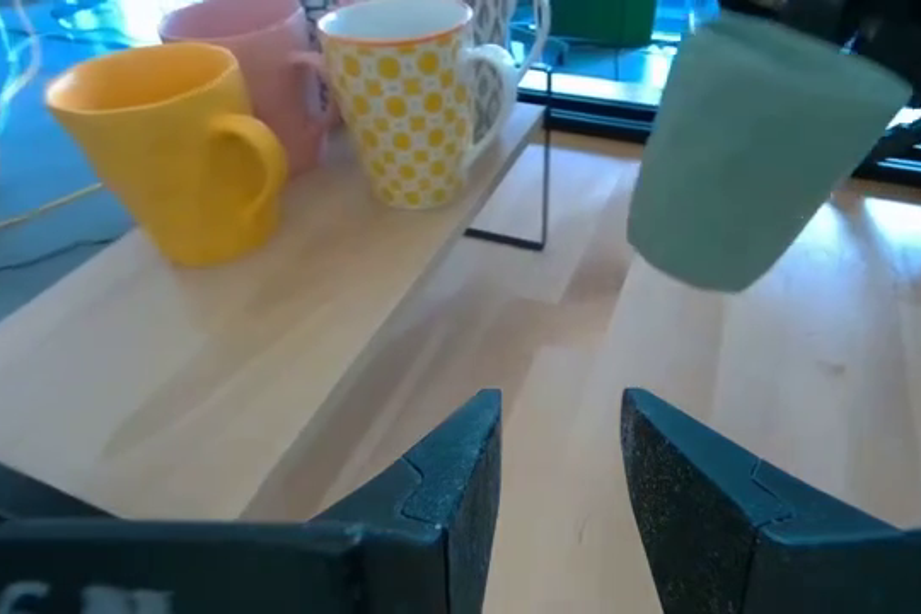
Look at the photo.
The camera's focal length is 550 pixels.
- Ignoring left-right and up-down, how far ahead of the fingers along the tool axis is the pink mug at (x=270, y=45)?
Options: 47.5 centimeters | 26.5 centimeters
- 26.5 centimeters
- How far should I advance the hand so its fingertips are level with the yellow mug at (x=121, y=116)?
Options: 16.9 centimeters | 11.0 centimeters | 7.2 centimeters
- 16.9 centimeters
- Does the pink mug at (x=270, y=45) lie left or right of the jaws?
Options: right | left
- left
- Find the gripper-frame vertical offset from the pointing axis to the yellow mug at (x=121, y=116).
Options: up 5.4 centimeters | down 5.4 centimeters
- up 5.4 centimeters
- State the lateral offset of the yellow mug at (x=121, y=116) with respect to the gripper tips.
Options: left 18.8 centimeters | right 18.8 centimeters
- left 18.8 centimeters
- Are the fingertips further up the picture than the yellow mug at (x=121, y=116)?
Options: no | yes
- no
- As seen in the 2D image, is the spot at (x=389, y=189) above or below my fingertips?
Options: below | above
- above
